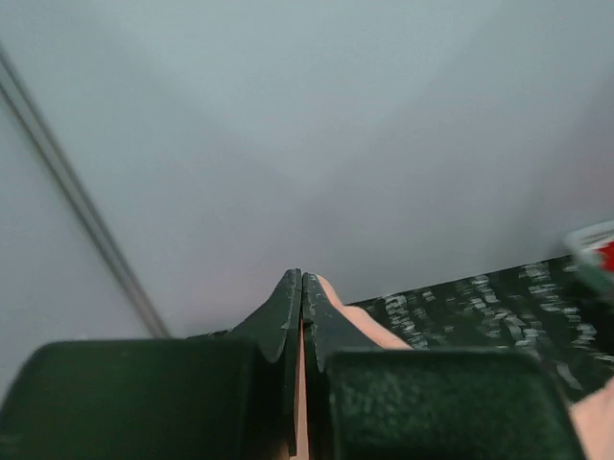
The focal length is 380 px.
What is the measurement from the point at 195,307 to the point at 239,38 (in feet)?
1.85

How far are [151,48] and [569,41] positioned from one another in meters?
0.66

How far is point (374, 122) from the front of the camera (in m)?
0.64

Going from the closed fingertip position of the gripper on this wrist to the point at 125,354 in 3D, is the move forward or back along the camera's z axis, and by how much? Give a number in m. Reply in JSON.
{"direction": "back", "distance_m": 0.116}

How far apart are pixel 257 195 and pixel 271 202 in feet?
0.10

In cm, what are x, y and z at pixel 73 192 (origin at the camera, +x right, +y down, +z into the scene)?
(-39.4, -7.0, 62.1)

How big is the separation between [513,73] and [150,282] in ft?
2.59

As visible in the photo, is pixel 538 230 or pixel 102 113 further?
pixel 538 230

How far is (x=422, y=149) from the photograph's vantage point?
2.248ft

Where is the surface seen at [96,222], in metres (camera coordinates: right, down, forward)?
(-0.380, -0.019, 0.665)

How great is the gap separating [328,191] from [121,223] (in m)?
0.39

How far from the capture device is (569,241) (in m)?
0.82

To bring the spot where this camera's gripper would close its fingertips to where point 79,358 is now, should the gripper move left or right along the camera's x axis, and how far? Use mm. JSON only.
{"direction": "left", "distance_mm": 18}

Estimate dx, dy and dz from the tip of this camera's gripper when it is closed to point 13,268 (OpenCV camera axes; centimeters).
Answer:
(-37.8, 2.6, 32.7)

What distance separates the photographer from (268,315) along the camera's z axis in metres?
0.10

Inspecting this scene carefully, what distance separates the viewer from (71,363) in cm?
3.2

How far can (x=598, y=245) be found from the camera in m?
0.81

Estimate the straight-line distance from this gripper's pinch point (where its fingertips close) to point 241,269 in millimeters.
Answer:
664

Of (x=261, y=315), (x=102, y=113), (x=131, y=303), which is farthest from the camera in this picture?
(x=131, y=303)

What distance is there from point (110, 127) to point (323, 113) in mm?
341

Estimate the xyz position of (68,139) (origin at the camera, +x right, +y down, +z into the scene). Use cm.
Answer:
(-38.0, -14.9, 58.6)

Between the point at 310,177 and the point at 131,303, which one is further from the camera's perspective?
the point at 131,303

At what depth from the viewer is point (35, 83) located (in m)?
0.54

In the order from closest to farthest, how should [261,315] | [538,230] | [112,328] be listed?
[261,315], [112,328], [538,230]

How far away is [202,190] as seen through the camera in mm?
671

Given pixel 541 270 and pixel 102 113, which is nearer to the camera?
pixel 102 113

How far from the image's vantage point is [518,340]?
0.75 metres
